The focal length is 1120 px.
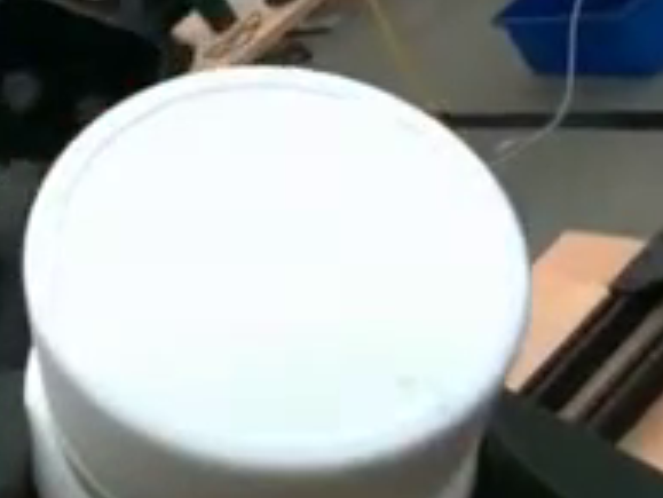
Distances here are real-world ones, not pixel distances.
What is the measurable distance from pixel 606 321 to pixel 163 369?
0.702m

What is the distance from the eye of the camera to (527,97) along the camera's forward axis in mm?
3095

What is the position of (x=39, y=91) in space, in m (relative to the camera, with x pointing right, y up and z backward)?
(-0.067, 0.036, -0.245)

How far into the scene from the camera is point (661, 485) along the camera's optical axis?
0.277 ft

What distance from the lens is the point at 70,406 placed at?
72 millimetres

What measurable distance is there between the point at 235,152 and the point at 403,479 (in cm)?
2.6

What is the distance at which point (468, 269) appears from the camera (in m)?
0.079

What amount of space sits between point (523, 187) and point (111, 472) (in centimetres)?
277.7

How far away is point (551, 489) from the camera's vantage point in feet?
0.275

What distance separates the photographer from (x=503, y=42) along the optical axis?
3447 mm

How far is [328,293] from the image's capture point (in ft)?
0.247

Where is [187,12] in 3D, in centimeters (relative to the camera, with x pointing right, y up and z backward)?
(-35.9, 58.1, -269.2)

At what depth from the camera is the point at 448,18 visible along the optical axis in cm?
385.5

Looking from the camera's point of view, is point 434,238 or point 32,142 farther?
point 32,142

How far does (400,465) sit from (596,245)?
788 millimetres

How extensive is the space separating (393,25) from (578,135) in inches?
56.10

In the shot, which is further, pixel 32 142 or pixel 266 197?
pixel 32 142

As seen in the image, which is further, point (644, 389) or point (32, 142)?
point (644, 389)

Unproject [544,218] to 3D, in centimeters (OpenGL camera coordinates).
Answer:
(46.5, 7.2, -264.7)

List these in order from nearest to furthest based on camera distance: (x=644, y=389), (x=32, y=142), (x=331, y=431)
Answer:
1. (x=331, y=431)
2. (x=32, y=142)
3. (x=644, y=389)

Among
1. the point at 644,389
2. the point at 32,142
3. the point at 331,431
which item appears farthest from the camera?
the point at 644,389

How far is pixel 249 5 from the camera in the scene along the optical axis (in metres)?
2.461
